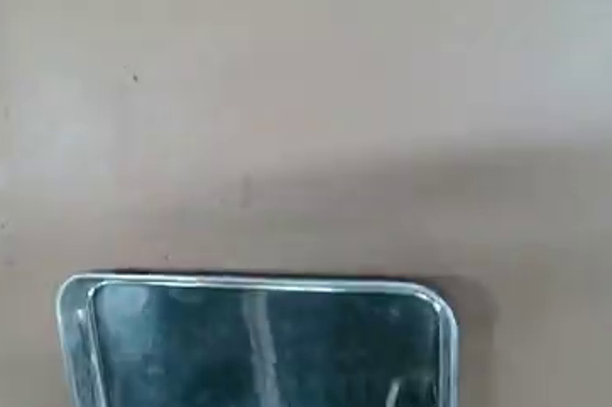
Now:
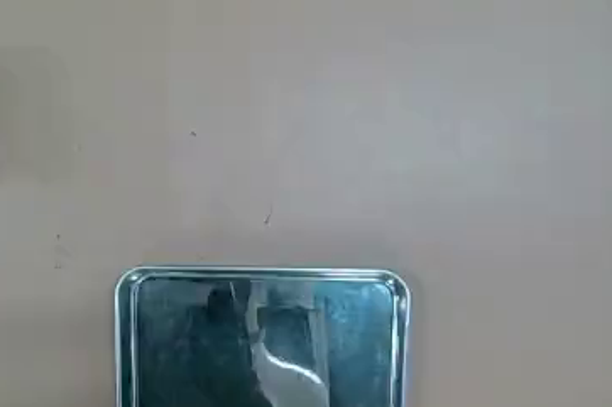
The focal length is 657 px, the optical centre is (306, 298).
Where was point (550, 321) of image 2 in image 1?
out of view
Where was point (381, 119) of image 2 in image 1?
[412, 22]
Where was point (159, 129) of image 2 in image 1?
[97, 74]
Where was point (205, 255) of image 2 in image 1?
[173, 252]
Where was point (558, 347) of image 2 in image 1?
out of view
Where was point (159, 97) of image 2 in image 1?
[91, 27]
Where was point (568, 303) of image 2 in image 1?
out of view
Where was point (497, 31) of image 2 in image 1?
out of view
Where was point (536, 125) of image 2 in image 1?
out of view
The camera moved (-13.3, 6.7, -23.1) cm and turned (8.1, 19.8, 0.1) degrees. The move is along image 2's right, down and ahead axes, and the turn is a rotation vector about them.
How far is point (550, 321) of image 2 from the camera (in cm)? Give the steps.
Match in image 1: out of view, so can't triangulate
Estimated depth ≈ 61.2 cm
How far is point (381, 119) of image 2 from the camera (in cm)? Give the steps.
Match in image 1: (412, 22)
Lens distortion: small
Without the rotation = (412, 22) rotated by (-8.1, -19.8, -0.1) degrees = (182, 126)
Parallax in x = 182 − 381 = -199 px
Pixels from centre = 182 − 306 = -124 px
Depth = (focal length × move right − pixels from centre × move ahead) ÷ parallax = (657 × (-13.3) − (-124) × (-23.1)) ÷ (-199) = (-8738.1 − 2864.4) ÷ (-199) = -11602.5 ÷ (-199) = 58.3 cm
